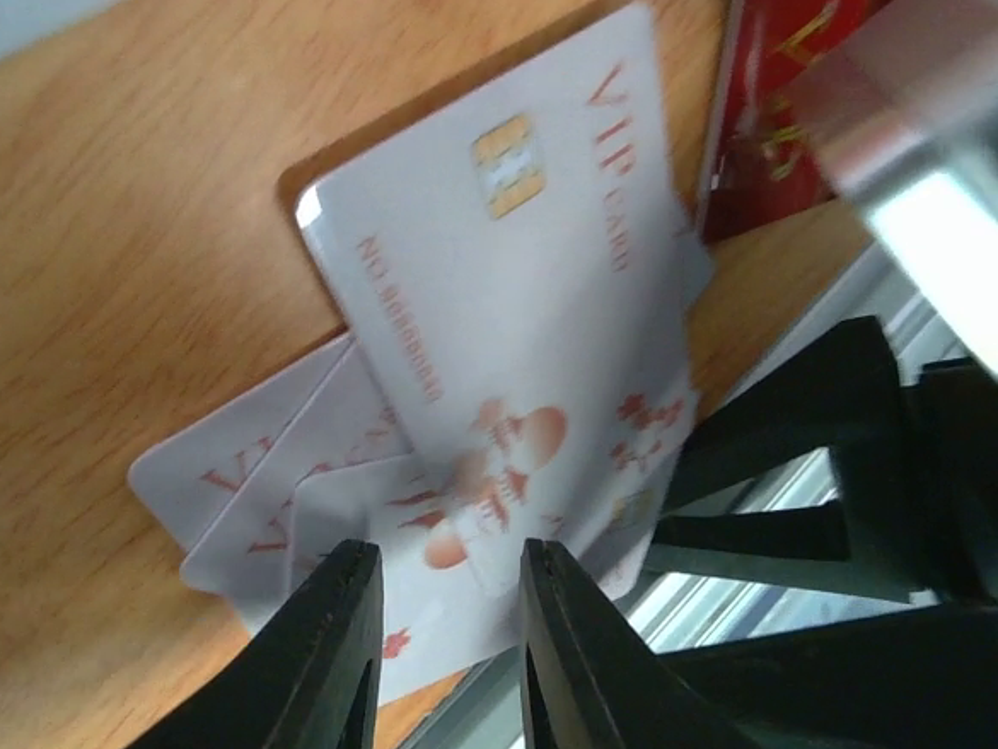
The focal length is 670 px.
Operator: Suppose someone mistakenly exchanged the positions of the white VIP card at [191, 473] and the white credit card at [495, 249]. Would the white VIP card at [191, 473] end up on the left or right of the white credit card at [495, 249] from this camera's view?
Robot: right
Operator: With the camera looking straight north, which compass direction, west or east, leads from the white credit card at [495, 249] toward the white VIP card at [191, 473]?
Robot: west
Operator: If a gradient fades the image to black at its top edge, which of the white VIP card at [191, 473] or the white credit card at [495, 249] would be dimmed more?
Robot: the white credit card
